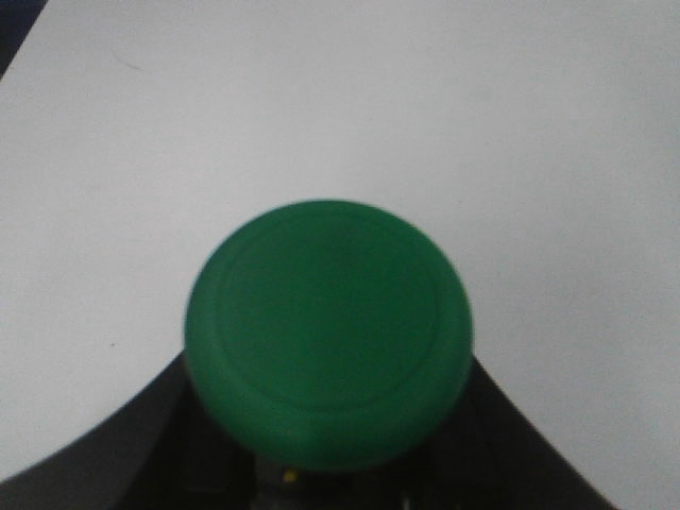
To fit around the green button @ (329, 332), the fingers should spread 4.0 cm.
